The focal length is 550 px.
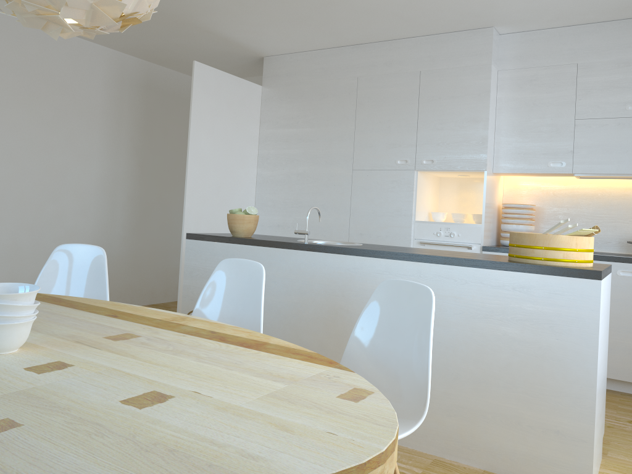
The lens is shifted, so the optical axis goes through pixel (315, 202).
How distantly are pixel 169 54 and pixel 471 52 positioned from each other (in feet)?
10.1

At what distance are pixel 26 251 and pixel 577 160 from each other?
15.6ft

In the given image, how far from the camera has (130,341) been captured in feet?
5.02

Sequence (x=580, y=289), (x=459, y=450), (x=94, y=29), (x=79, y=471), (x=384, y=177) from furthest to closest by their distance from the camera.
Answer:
(x=384, y=177) > (x=459, y=450) > (x=580, y=289) > (x=94, y=29) > (x=79, y=471)

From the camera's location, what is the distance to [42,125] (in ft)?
16.5

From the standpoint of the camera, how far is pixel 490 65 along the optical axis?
4.36 metres

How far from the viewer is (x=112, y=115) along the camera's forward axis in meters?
5.65

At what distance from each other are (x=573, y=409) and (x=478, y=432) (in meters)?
0.44

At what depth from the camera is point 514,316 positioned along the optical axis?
8.04ft

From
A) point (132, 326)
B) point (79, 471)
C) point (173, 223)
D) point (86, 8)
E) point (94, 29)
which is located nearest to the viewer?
point (79, 471)

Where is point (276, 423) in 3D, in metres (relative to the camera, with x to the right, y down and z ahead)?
(-0.07, 0.40, 0.99)

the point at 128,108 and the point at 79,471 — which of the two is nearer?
the point at 79,471

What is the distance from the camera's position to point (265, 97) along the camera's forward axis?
18.2ft

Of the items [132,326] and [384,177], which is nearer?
[132,326]

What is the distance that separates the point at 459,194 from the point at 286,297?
2.51m

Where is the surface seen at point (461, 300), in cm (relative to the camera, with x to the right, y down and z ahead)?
(69, 46, 258)

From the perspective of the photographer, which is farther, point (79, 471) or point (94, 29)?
point (94, 29)

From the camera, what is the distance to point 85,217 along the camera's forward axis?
544 centimetres

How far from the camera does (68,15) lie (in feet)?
4.85

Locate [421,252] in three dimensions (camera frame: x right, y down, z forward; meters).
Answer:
(0.56, 0.26, 2.91)

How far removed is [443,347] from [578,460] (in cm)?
70

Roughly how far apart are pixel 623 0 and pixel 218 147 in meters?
3.40

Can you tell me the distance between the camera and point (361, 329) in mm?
1991
